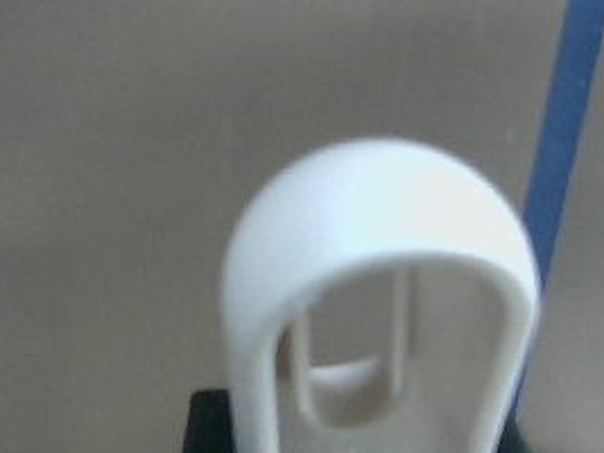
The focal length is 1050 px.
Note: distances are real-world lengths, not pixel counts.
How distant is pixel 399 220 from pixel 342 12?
100mm

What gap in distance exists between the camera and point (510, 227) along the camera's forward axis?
0.131 meters

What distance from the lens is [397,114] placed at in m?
0.224

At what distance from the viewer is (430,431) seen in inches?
5.95

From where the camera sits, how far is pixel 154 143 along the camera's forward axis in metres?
0.216

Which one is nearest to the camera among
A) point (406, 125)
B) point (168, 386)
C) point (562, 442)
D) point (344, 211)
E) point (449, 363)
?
point (344, 211)

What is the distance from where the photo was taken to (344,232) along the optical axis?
0.389 feet

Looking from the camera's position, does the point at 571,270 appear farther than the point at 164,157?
Yes

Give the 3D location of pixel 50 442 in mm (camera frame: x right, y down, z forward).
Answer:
(-59, 51, 245)

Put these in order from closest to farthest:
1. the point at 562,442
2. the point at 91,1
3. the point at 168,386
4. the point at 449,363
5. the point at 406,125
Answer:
the point at 449,363 < the point at 91,1 < the point at 406,125 < the point at 168,386 < the point at 562,442

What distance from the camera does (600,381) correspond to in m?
0.271

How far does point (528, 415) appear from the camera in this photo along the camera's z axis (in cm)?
27.2

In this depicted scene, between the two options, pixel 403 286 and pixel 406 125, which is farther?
pixel 406 125

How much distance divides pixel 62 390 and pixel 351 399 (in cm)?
10.1

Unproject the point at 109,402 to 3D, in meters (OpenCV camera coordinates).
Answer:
(-0.045, 0.041, 0.244)

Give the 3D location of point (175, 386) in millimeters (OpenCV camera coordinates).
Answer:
(-30, 38, 247)

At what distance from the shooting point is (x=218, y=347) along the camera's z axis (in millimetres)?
245

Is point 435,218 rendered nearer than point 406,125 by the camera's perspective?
Yes

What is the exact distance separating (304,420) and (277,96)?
3.30 inches

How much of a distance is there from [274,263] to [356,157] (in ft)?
0.055

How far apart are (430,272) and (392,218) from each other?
0.027 m

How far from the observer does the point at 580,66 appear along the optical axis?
0.754 feet

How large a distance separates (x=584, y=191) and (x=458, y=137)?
3.6 cm
